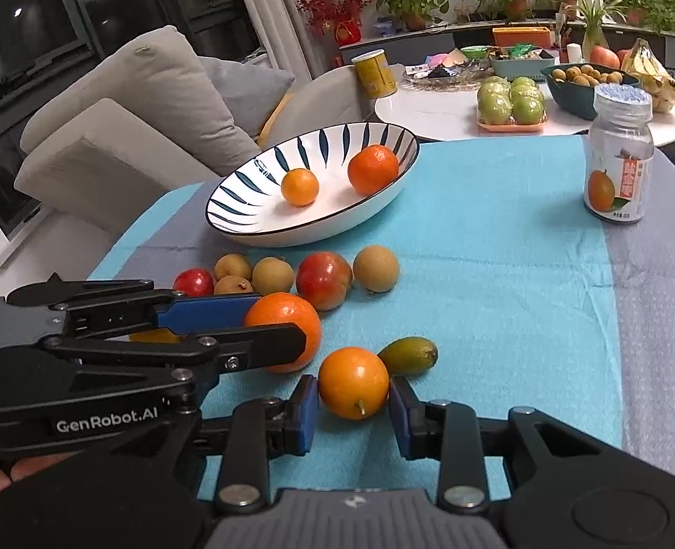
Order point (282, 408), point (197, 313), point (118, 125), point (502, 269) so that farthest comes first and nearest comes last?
point (118, 125), point (502, 269), point (197, 313), point (282, 408)

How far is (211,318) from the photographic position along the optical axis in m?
0.187

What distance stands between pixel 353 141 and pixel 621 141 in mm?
242

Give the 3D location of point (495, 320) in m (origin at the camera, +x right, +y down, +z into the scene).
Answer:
(0.080, 0.023, 0.181)

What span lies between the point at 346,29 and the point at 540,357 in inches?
95.57

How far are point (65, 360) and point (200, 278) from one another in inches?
5.85

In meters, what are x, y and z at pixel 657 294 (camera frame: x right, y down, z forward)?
(0.173, 0.008, 0.153)

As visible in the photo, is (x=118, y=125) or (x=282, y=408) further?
(x=118, y=125)

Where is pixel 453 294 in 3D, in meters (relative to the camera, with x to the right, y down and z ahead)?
(0.063, 0.011, 0.203)

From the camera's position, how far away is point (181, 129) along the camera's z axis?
56.2 centimetres

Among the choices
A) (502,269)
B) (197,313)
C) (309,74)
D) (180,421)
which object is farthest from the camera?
(309,74)

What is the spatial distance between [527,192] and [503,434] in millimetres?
220

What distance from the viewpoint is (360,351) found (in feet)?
0.478

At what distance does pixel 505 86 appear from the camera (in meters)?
0.591

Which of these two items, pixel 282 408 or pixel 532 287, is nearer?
pixel 282 408

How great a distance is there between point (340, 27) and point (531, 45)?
1.606 meters

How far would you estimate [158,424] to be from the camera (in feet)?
0.261

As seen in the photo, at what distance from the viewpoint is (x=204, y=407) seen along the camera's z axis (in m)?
0.193

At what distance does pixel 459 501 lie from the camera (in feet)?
0.169

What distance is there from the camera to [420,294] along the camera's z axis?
21.0cm

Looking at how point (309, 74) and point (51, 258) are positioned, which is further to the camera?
point (309, 74)

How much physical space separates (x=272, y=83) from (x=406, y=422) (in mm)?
782

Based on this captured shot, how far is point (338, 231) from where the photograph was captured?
0.249m
